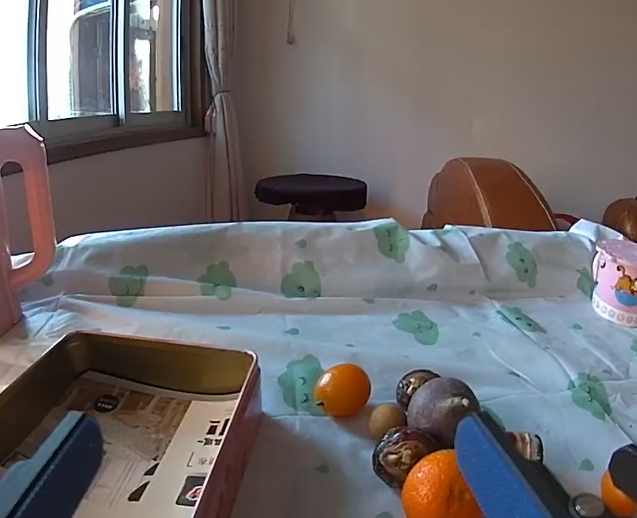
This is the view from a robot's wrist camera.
Between the point at (437, 75) and the point at (59, 380), what's closest to the camera? -> the point at (59, 380)
what's the real distance the point at (450, 489) to the point at (556, 365)
A rough figure will do. -> 0.22 m
i need the depth for the point at (556, 365)
A rough figure will do. -> 0.33 m
Say the depth of the point at (501, 125). A rough figure will do. -> 2.30 m
Distance of the point at (554, 375) from the lens? A rough figure will do. -> 0.32 m
